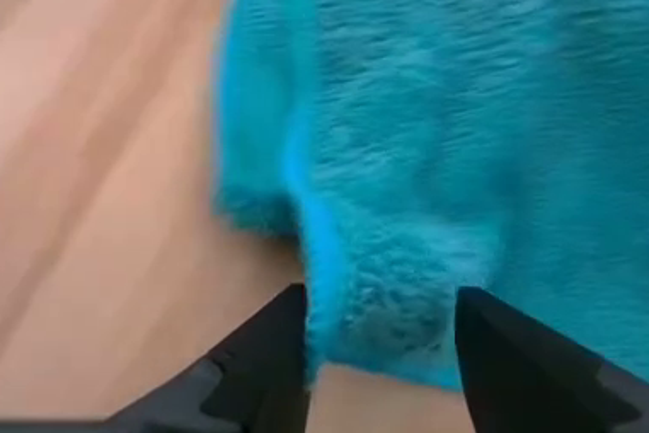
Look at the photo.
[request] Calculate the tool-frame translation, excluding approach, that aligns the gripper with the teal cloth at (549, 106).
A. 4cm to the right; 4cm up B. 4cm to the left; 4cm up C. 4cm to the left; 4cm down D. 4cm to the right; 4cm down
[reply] A.
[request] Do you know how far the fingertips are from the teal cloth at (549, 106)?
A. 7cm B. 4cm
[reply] A.
